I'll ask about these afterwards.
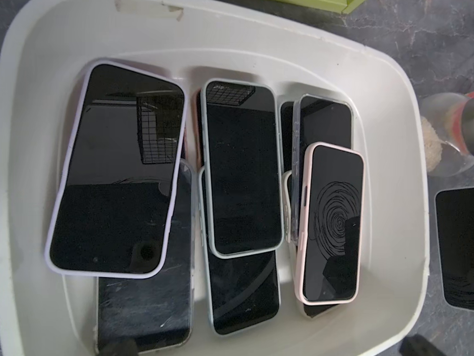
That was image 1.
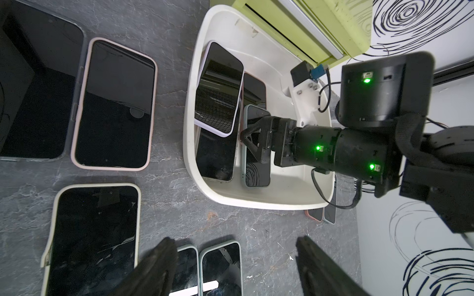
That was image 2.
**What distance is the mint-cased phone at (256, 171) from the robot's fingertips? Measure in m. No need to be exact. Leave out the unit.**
0.22

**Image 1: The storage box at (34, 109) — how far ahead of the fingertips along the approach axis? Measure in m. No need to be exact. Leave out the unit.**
0.11

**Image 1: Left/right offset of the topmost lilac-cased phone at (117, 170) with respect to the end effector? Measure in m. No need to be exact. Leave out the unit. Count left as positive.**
0.11

